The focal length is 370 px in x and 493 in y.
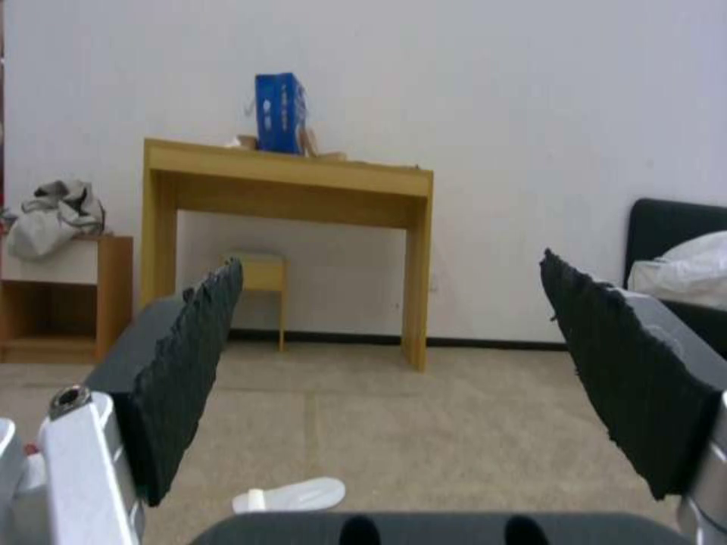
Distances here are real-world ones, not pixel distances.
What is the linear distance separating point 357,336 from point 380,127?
0.997m

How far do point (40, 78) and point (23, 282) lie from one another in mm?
936

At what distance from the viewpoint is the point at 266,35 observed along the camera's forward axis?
7.201 feet

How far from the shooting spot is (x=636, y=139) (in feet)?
8.295

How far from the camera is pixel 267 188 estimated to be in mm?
2100

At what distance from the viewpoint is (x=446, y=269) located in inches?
94.40

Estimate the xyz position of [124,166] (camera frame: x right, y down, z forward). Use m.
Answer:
(-1.380, -0.464, 2.112)

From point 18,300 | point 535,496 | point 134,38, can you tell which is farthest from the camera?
point 134,38

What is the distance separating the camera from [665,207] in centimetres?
253.1

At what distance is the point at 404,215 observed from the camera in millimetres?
2240

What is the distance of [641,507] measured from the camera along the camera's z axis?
0.982m

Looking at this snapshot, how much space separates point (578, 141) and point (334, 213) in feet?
5.562

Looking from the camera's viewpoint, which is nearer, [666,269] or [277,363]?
[277,363]

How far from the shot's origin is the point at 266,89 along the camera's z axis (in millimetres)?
1832

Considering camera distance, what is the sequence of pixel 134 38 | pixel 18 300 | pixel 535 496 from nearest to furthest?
pixel 535 496
pixel 18 300
pixel 134 38

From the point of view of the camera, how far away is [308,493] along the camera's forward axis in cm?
93.1

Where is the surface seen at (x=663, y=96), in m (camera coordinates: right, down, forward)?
(2.058, -0.916, 2.534)

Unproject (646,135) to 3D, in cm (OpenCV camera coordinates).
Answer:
(194.7, -71.7, 253.4)

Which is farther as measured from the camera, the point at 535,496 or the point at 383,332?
the point at 383,332

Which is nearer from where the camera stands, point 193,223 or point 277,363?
point 277,363

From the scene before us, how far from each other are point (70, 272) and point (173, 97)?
3.103ft

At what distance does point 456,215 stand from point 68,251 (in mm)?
2060

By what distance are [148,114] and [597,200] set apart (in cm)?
289.4
